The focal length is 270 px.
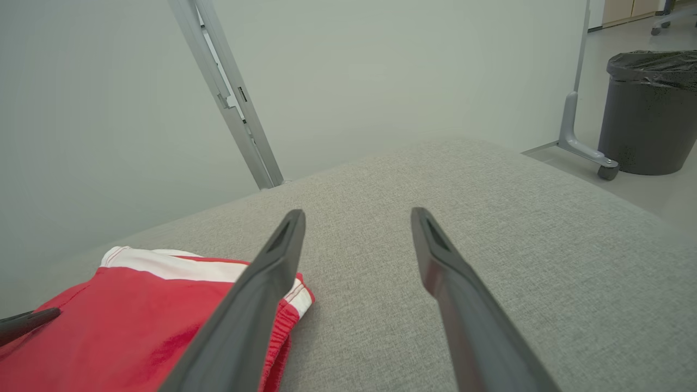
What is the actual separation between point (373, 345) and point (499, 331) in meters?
0.15

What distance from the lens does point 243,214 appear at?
1.261 ft

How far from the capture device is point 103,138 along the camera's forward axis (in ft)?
1.97

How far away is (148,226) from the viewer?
0.72 m

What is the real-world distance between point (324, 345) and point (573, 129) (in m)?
1.07

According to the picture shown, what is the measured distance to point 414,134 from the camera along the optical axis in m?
0.78

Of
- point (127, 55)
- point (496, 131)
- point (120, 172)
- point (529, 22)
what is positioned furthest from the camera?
point (496, 131)

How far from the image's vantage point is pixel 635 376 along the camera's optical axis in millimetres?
139

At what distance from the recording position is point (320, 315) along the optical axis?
21.4 cm

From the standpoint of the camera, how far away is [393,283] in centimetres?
22.6

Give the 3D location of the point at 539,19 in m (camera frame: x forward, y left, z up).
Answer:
(0.702, -0.520, 0.479)

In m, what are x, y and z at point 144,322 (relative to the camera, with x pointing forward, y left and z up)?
(0.213, 0.167, -0.104)

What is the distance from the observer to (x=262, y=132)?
0.69 m

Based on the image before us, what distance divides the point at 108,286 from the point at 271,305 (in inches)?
11.98

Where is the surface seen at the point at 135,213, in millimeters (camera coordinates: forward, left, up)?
(694, 563, -46)

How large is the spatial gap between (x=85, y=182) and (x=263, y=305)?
84.0 centimetres

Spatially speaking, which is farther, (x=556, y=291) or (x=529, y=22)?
(x=529, y=22)

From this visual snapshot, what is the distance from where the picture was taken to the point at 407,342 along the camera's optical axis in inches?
7.28

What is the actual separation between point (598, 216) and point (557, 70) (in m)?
0.78

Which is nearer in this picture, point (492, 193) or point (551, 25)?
point (492, 193)

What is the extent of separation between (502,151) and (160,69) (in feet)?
2.28

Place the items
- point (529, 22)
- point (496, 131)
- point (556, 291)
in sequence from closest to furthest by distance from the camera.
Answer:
point (556, 291)
point (529, 22)
point (496, 131)

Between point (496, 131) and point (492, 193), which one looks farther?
point (496, 131)
